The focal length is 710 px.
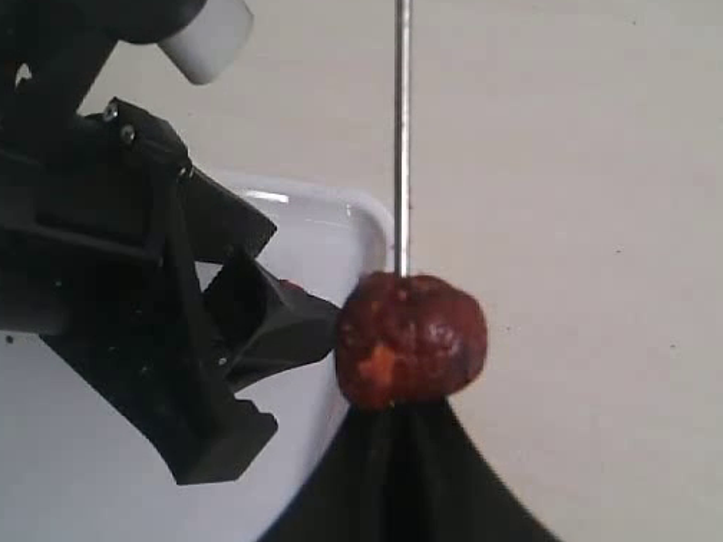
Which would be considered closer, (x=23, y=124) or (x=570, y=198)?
(x=23, y=124)

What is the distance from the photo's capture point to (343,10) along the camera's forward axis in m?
0.34

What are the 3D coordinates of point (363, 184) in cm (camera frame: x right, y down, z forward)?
(0.1, -3.8, 30.8)

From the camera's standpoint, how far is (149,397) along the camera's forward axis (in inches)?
6.97

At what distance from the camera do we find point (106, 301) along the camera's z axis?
7.12 inches

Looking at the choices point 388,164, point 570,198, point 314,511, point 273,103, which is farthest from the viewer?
point 273,103

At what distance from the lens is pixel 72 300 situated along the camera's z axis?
17.7cm

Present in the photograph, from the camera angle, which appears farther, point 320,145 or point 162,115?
point 162,115

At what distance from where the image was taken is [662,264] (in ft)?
0.86

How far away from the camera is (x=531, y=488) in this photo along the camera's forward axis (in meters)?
0.25

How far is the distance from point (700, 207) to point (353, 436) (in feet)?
0.71

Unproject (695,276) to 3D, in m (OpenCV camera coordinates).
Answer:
(0.124, 0.002, 0.259)

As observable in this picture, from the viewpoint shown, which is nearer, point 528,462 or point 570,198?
point 528,462

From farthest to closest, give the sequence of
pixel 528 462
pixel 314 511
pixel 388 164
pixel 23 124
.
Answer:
pixel 388 164 > pixel 528 462 > pixel 23 124 > pixel 314 511

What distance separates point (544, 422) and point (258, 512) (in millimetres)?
113

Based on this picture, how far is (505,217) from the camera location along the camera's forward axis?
0.29 metres

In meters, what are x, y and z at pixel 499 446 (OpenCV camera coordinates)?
(0.051, 0.064, 0.260)

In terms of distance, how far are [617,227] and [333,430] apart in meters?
0.14

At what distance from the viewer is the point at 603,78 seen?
0.962 feet

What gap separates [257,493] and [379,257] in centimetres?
10.3

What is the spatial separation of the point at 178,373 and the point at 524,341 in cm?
14.3

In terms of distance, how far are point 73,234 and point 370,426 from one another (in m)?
0.10

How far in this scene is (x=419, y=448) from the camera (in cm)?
9.7
